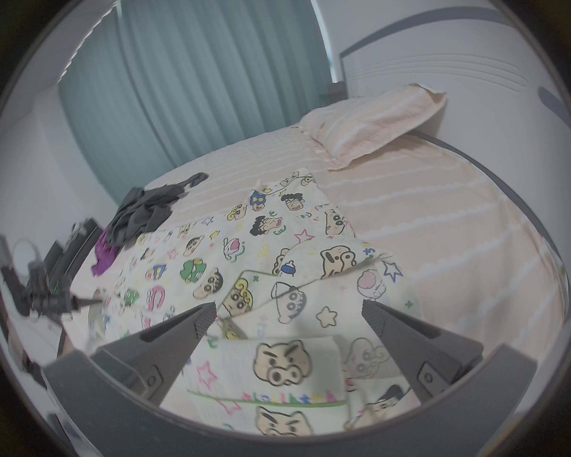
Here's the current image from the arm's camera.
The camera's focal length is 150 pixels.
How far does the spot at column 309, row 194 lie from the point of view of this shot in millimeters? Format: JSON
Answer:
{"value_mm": 297}
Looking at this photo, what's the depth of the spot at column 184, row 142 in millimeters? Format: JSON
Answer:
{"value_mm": 1278}
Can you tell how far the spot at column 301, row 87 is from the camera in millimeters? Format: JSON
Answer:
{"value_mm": 1077}
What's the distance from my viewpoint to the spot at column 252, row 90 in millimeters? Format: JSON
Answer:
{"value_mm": 1033}
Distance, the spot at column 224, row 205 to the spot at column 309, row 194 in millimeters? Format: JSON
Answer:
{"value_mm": 215}
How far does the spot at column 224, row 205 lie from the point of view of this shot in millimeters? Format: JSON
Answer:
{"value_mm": 374}
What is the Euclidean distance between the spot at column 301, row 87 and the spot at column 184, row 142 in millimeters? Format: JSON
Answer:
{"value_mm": 1258}
